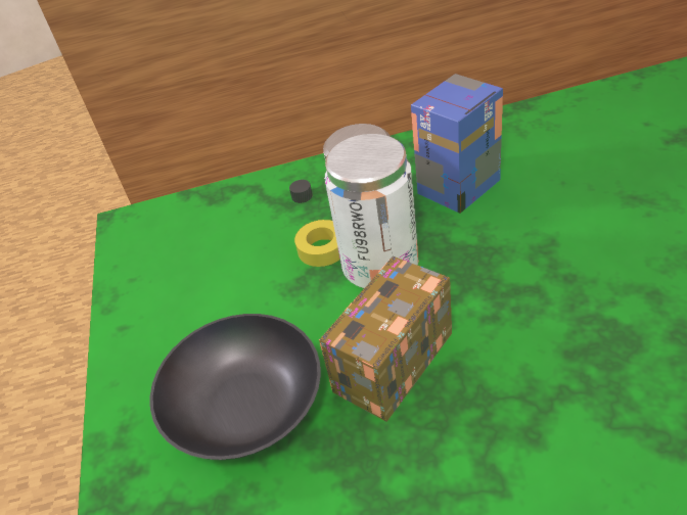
| camera range to the box at [387, 336] | 55.7 cm |
| the cap at [301, 191] camera range | 82.0 cm |
| lens-to-jar at [371, 204] distance | 61.8 cm |
